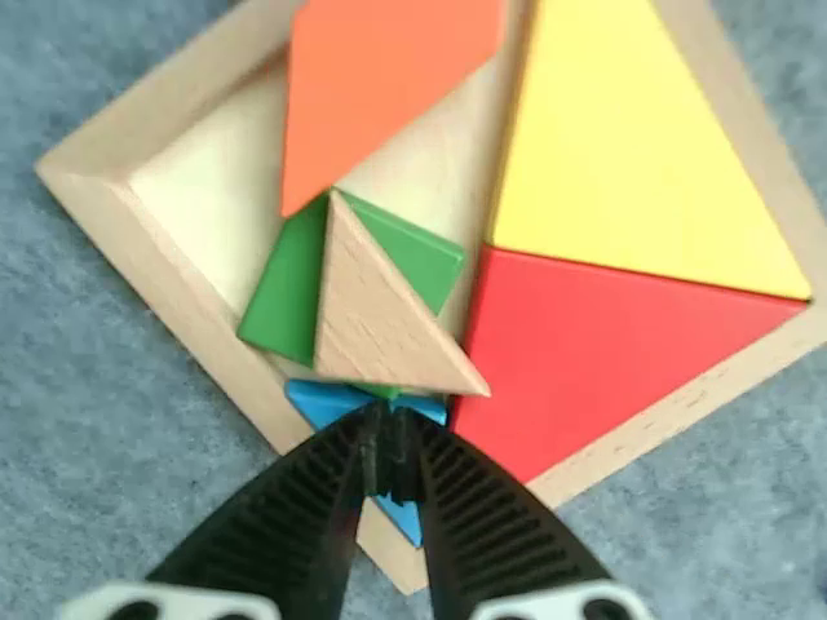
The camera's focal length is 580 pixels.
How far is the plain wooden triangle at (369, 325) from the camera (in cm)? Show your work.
Physical size ≈ 2.4 cm
Opposite edges: (314, 369), (415, 290)
Apparent size = √((415 − 314)² + (369 − 290)²) = 128 px
Distance = focal length × physical size / apparent size = 580 × 2.4 / 128 = 10.9 cm
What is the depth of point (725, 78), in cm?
10.9
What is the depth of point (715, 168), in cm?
11.2
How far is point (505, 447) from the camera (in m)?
0.124
